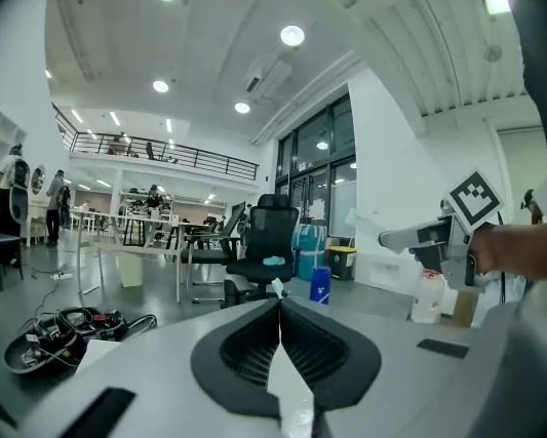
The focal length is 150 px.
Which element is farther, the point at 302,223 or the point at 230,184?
the point at 230,184

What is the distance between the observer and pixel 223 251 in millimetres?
1580

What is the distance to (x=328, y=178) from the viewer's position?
11.587 feet

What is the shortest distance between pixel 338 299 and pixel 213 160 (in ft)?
18.945

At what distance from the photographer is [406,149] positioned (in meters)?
1.837

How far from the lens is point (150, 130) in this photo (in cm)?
476.8

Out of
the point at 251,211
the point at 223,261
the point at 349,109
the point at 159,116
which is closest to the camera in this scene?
the point at 223,261

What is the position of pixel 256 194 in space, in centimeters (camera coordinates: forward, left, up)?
(621.7, 70.8, 100.3)

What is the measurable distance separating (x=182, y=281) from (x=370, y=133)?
3800mm

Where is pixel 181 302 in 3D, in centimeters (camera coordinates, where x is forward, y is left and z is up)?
(119.6, 85.2, -75.9)

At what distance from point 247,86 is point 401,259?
507.9 cm

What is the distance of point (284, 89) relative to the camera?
4.064 metres

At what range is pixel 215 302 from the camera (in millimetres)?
1310

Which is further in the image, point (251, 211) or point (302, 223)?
point (302, 223)

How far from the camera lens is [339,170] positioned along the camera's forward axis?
3453 mm

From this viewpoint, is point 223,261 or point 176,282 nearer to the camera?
point 223,261

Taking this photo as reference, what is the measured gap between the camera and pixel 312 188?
4107mm

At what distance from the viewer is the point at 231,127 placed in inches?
223.36

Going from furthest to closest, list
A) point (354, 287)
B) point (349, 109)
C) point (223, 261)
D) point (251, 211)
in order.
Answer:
point (349, 109) > point (354, 287) > point (251, 211) > point (223, 261)

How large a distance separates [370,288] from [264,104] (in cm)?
603.4

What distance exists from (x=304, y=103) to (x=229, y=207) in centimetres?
533.6

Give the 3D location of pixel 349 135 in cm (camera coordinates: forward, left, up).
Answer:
(322.1, -179.3, 199.2)

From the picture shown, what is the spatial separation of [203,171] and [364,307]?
18.034ft
